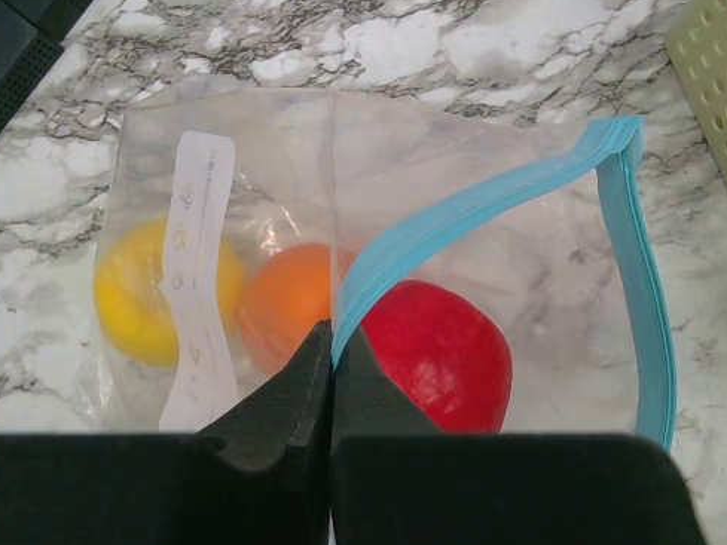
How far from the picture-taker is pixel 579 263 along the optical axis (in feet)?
1.052

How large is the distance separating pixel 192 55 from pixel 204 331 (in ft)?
0.627

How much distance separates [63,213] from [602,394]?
0.338 m

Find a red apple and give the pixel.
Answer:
(436, 351)

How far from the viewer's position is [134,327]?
277mm

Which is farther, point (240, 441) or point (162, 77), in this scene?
point (162, 77)

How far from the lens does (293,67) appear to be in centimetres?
34.9

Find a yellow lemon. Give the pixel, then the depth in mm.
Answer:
(131, 291), 276 mm

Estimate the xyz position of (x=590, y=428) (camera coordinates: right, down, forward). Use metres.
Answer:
(0.123, 0.084, 0.314)

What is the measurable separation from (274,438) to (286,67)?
0.312m

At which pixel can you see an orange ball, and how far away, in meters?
[286,306], 0.264 meters

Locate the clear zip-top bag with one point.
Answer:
(332, 180)

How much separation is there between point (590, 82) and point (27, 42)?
0.334 m

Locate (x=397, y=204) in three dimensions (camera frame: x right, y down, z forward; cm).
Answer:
(1.9, -3.9, 33.2)

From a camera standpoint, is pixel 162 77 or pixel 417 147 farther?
pixel 162 77

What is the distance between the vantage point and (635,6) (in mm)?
325

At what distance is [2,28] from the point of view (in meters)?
0.349

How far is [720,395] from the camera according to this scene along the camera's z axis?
1.006ft

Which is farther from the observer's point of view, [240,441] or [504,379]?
[504,379]

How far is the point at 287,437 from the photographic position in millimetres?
77

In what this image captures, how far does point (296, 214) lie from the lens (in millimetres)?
337
